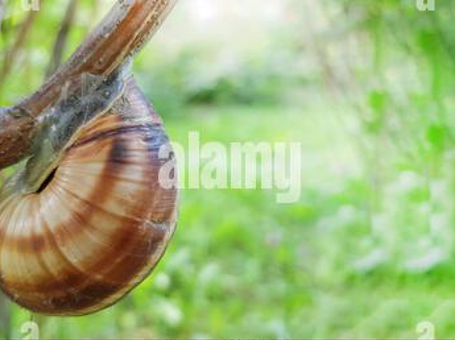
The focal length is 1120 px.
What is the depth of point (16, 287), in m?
0.174
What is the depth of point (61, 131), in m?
0.170
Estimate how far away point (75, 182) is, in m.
0.170
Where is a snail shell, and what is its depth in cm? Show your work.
Pixel: (87, 216)
Edge pixels: (19, 303), (161, 124)
Size in the image = sqrt((161 - 19)**2 + (303 - 124)**2) = 228 px
True size ~ 3.5 cm
Distance = focal length * true size / size in the image = 1120 * 3.5 / 228 = 17.2 cm
